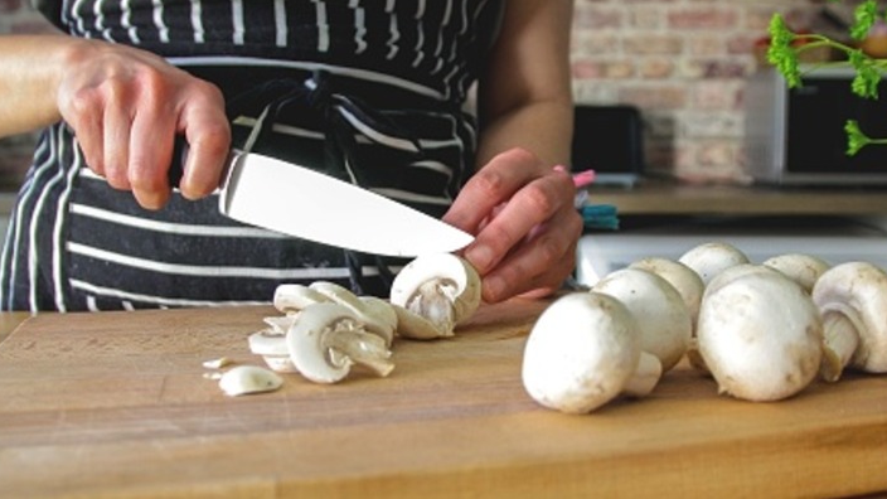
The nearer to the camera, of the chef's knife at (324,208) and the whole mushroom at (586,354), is the whole mushroom.
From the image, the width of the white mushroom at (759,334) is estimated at 6 cm.
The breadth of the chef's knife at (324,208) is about 4 cm.
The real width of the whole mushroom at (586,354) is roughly 5 cm.
